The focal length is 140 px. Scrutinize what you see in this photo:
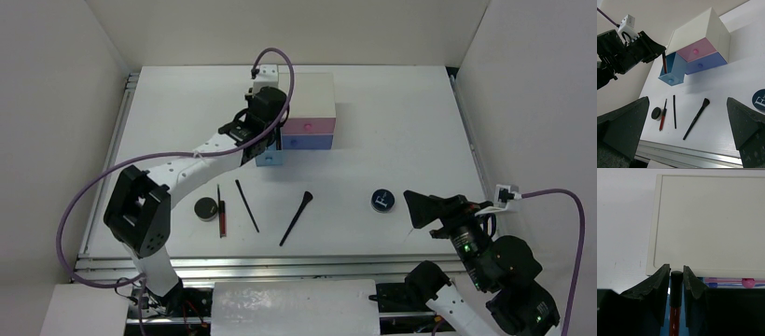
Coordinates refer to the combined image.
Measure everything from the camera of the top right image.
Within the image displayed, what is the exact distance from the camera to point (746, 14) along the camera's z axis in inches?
24.07

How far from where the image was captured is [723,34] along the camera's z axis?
55.3 centimetres

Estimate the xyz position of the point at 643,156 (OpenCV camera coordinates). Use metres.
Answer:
(-0.170, 0.331, 0.643)

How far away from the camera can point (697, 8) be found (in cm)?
76.3

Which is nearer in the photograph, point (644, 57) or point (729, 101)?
point (729, 101)

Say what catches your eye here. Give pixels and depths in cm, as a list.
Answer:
- shut pink drawer (694,50): 51.9 cm
- tube (664,63): 53.8 cm
- shut blue-violet drawer (701,64): 58.7 cm

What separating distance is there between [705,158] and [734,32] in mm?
531

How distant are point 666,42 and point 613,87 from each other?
0.496m

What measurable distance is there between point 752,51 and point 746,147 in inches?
18.79

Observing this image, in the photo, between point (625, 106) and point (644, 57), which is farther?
point (644, 57)

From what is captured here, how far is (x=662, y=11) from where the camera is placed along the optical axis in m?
0.841

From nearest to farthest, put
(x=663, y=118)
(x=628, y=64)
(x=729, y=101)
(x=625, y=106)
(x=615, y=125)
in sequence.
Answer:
(x=615, y=125) → (x=625, y=106) → (x=729, y=101) → (x=628, y=64) → (x=663, y=118)

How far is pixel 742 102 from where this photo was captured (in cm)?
41.9

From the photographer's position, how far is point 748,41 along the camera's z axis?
1.707 feet

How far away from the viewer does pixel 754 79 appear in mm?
427

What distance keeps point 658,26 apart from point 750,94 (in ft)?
2.563

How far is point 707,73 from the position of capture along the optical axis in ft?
1.964

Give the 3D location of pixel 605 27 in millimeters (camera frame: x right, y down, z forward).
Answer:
(-512, -383, 970)
